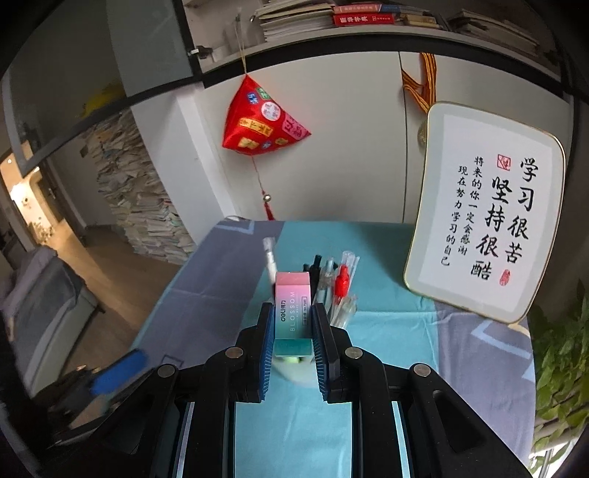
Which is closest to the camera between the white pen cup at (x=294, y=374) and point (x=376, y=349)?
The white pen cup at (x=294, y=374)
What's the distance to the pink-to-teal eraser at (x=293, y=312) from the camera position?
11.9 cm
Let me know the depth of point (x=185, y=119).
49.0 cm
What is the distance between the camera and point (x=192, y=273)?
38.4 cm
